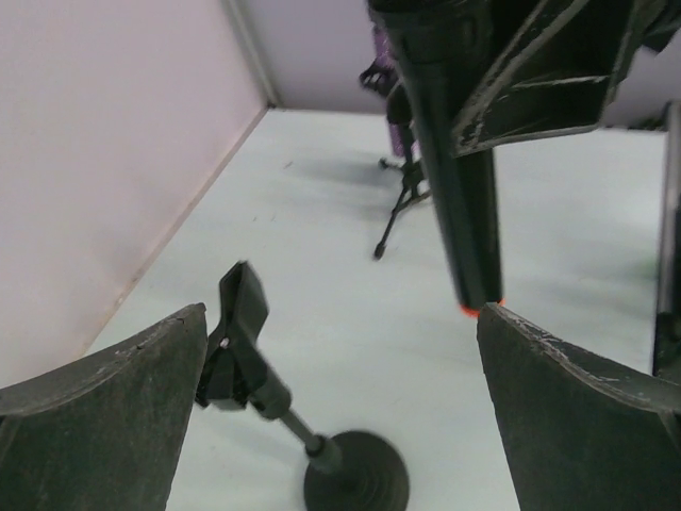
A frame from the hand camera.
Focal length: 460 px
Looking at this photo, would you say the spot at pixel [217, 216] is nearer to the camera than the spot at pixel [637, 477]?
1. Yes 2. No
2
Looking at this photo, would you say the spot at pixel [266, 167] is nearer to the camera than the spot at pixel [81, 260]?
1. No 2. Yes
1
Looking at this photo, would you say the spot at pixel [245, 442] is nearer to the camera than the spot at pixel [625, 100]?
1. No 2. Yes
2
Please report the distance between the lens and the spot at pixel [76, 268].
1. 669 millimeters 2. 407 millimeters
1
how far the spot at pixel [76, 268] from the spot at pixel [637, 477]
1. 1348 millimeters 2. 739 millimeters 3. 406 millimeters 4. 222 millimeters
2
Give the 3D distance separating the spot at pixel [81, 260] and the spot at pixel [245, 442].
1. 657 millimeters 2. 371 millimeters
2
